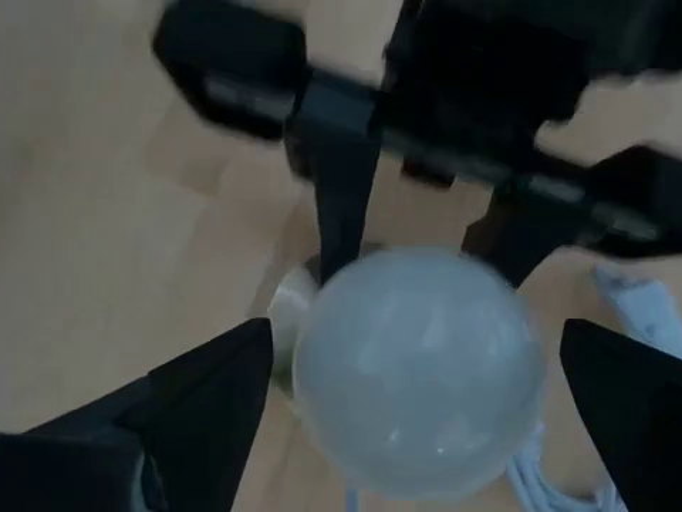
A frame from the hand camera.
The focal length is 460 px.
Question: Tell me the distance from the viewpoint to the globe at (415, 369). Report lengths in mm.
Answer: 98

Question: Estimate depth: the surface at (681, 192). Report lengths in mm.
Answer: 131

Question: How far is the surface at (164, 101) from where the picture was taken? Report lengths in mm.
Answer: 261

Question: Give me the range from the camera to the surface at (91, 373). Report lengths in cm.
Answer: 23.1

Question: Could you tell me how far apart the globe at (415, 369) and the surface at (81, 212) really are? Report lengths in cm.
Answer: 21.3

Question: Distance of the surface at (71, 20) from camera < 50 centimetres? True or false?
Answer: true

